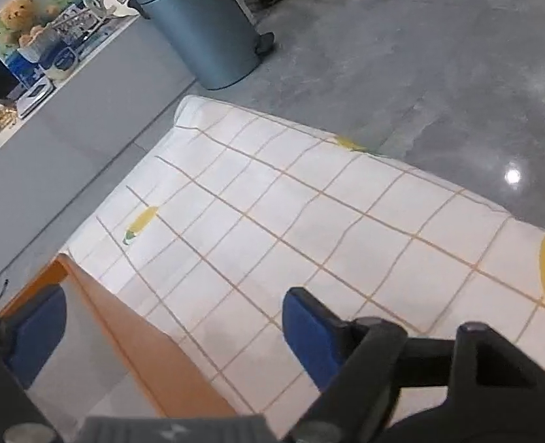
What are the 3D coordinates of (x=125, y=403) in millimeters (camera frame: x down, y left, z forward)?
(134, 101, 328)

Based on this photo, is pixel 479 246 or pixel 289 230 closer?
pixel 479 246

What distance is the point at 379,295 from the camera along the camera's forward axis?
0.293m

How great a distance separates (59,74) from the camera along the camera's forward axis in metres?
1.341

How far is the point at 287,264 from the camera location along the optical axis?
34.6 cm

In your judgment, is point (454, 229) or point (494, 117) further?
point (494, 117)

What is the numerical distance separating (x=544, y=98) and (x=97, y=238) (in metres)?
0.827

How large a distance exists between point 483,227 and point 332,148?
0.158 m

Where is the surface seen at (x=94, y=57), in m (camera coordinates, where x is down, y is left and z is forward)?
(-0.488, 0.518, 1.331)

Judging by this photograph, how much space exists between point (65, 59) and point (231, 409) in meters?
1.369

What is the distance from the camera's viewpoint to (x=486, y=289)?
0.848ft

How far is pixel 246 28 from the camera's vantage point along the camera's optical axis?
1.376 m

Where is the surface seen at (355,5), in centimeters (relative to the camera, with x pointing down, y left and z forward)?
(-63.2, -27.0, 136.1)

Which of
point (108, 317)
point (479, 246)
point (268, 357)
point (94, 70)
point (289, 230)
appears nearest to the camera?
point (108, 317)

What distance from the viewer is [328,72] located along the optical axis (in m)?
1.220

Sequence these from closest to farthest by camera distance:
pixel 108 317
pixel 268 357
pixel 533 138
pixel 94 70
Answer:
1. pixel 108 317
2. pixel 268 357
3. pixel 533 138
4. pixel 94 70

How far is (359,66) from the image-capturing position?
1176 mm

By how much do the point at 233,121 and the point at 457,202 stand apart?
10.63 inches

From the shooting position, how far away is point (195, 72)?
1.437 metres

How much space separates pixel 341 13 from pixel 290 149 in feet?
3.678

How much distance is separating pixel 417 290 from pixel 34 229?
1.422 m

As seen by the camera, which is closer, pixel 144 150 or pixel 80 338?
pixel 80 338

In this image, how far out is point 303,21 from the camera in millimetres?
1461
